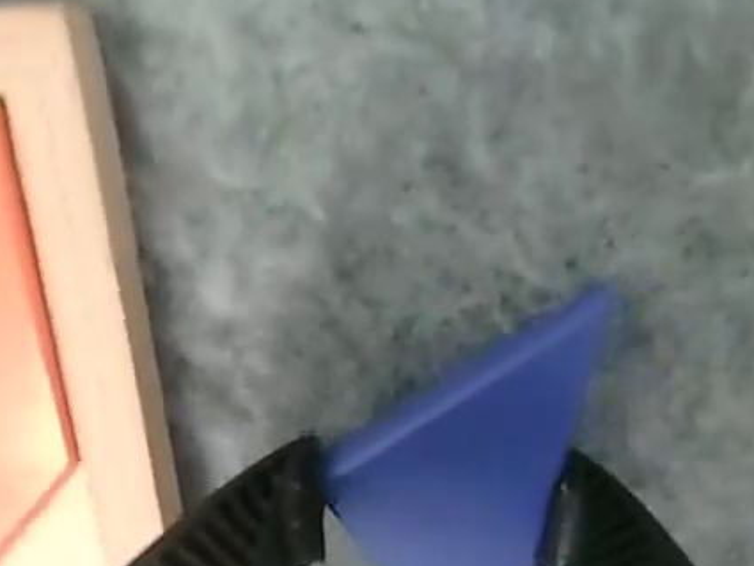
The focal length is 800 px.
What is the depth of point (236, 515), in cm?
10.2
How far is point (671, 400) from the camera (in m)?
0.111
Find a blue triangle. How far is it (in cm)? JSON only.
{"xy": [439, 488], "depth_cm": 10.9}
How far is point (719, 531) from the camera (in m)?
0.118
